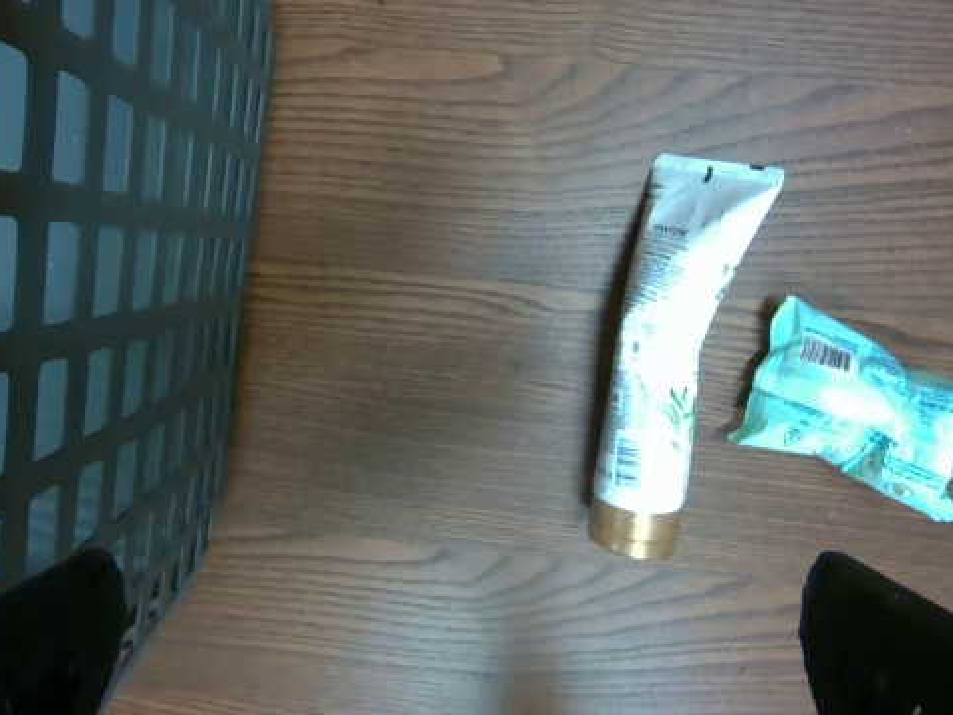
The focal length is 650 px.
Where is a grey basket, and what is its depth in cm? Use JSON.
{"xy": [34, 237], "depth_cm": 15.4}
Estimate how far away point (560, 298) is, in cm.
36.5
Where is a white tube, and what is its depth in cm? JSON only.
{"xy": [709, 201], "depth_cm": 30.9}
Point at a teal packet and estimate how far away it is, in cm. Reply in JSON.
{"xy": [862, 414], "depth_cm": 32.1}
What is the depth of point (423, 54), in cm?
35.1
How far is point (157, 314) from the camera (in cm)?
24.2
